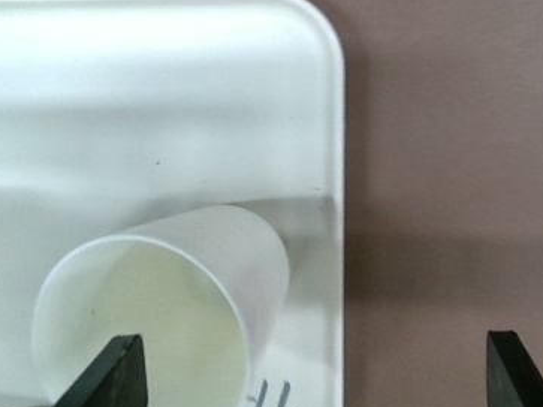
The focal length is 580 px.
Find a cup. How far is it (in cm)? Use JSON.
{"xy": [198, 304], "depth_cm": 25.9}
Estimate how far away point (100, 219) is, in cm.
27.4
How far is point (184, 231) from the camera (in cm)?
20.3
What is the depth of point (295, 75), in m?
0.248
